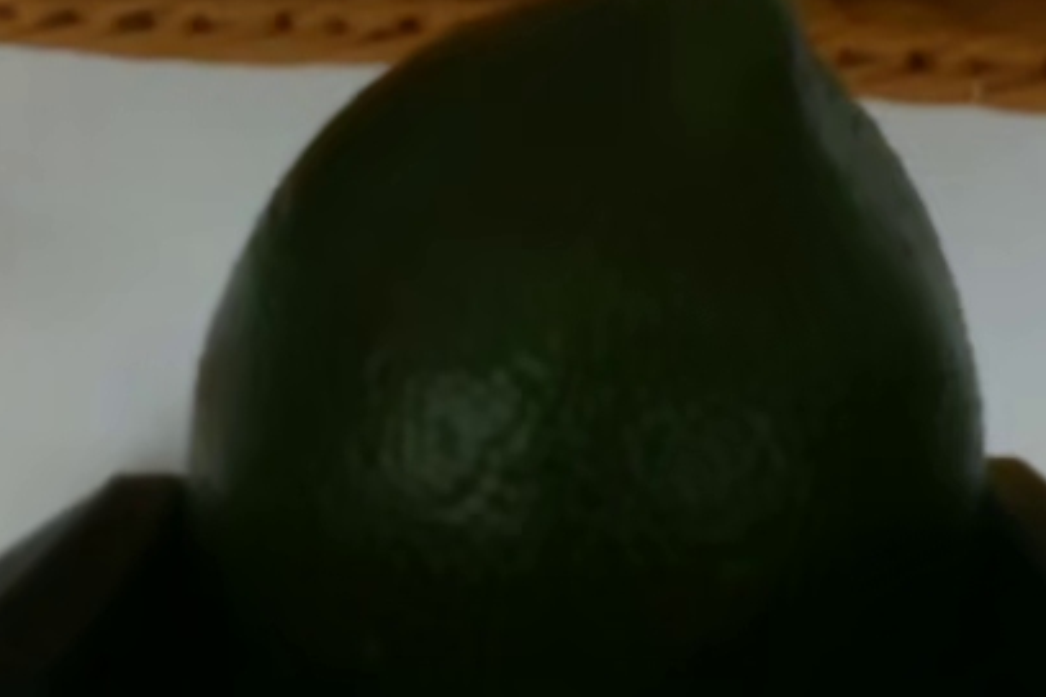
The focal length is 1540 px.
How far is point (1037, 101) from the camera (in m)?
0.31
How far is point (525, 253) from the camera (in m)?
0.09
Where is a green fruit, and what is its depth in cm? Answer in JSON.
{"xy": [587, 459], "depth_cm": 8.7}
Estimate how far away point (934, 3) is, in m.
0.34
